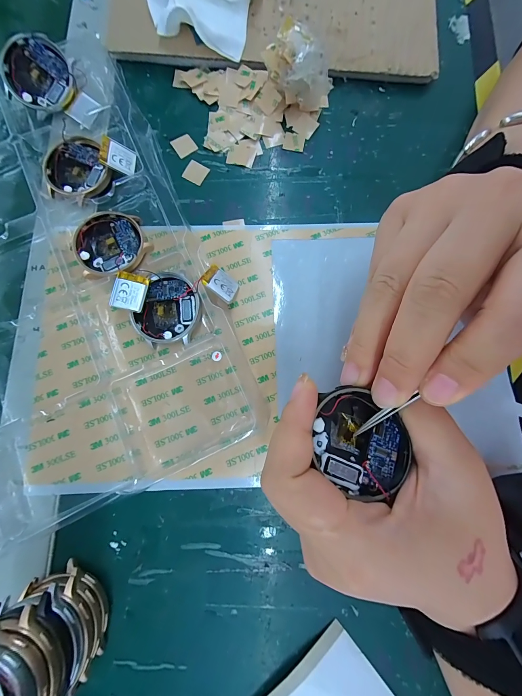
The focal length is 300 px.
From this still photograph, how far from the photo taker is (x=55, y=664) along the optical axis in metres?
0.13

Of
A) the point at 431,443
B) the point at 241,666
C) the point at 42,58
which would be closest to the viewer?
the point at 431,443

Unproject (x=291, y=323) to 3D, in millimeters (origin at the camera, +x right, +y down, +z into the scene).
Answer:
(20, -17, 194)

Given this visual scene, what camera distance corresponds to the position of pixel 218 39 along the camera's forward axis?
202mm

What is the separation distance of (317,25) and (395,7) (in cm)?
6.4

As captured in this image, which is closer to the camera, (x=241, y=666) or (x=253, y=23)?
(x=241, y=666)

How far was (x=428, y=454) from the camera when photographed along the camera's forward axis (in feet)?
0.39

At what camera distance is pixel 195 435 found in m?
0.18

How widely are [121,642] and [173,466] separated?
93 millimetres

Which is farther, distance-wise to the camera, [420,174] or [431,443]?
[420,174]

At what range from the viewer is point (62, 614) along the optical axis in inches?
5.59

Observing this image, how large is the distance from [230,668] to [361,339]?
0.19 metres

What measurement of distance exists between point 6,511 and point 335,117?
1.112ft

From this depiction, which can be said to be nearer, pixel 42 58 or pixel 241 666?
pixel 241 666

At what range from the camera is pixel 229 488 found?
181 mm

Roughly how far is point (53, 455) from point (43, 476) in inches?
0.49

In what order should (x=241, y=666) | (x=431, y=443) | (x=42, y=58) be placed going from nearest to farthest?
(x=431, y=443) → (x=241, y=666) → (x=42, y=58)

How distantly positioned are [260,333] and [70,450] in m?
0.13

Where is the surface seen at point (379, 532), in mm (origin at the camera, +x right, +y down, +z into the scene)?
(40, 62, 105)

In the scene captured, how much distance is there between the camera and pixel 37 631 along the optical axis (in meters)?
0.13

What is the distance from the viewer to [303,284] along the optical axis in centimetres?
19.9

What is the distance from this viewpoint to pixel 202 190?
208 millimetres

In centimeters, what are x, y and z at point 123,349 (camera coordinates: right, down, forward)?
(-8.8, 0.0, 19.0)
